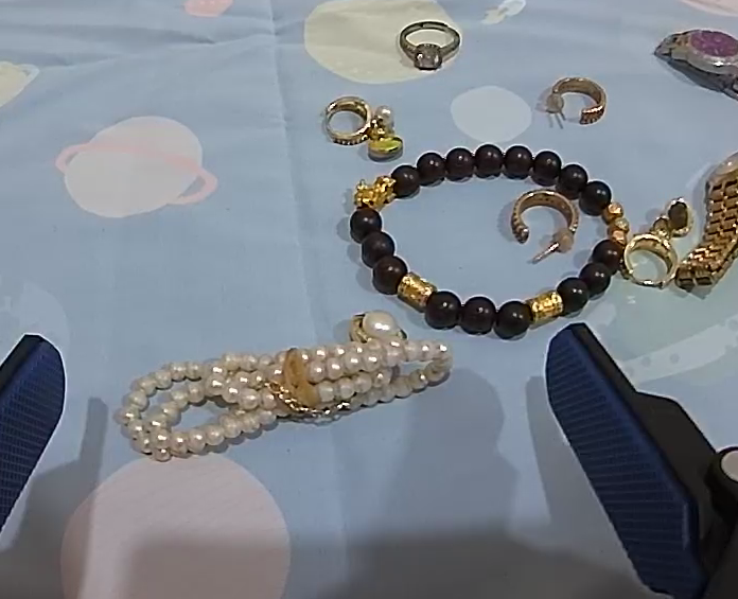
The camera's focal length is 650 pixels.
The distance between the camera and point (721, 337) comes out to 0.148 m.
As the crow flies, point (721, 337) to point (81, 62) is 0.222 m.
Point (499, 230) and point (299, 27) differ in depth, and the closer of them is point (499, 230).
